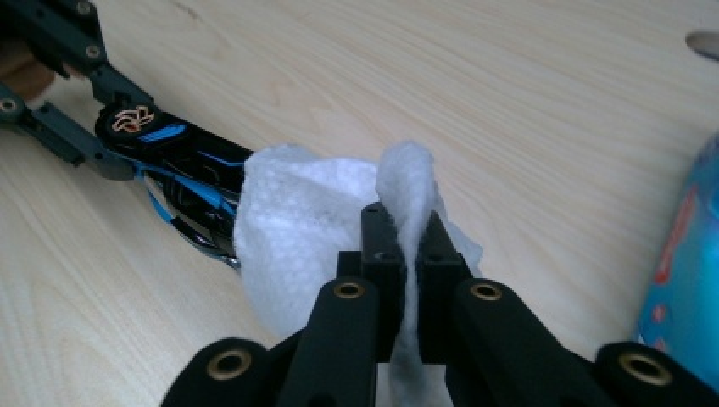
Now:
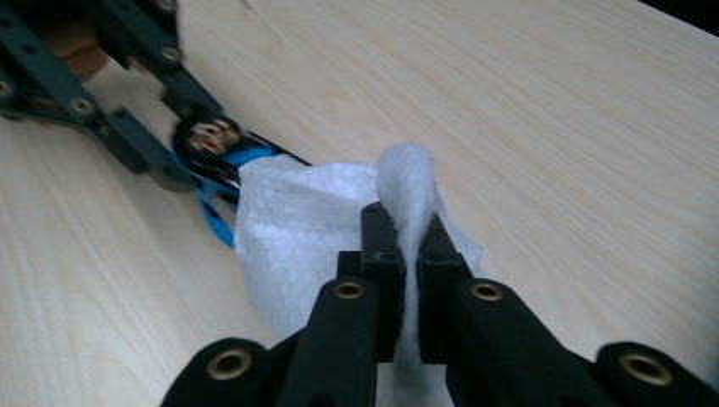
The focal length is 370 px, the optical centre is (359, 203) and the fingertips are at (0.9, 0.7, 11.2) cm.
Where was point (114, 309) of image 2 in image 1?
[77, 297]
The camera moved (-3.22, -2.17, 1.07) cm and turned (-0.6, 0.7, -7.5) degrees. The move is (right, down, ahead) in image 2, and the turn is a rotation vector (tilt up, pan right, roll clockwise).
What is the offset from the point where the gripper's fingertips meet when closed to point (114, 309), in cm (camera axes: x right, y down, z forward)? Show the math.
Match in image 1: (77, 297)
Lens distortion: small
Without the rotation = (77, 297) rotated by (0.6, -0.7, 7.5) degrees = (61, 256)
Disparity in x = 61 − 114 = -53 px
Pixels from centre = 61 − 359 = -298 px
Depth = (focal length × move right − pixels from centre × move ahead) ÷ disparity = (370 × (-3.22) − (-298) × 1.07) ÷ (-53) = (-1191.4 − (-318.86)) ÷ (-53) = -872.54 ÷ (-53) = 16.5 cm
Right of the camera ≈ -11.1 cm
Down from the camera ≈ 4.8 cm
Offset = (right, down, depth) − fingertips = (-11.1, 4.8, 16.5) − (0.9, 0.7, 11.2) = (-12.0, 4.1, 5.3) cm
Between the fingers? no
